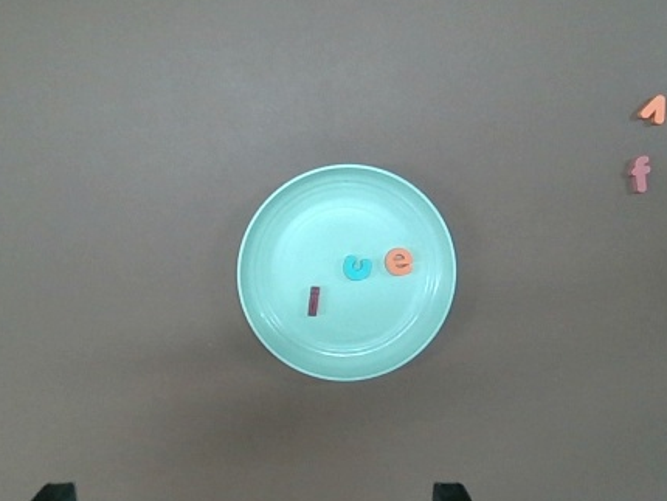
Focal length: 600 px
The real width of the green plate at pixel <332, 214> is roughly 0.20 metres.
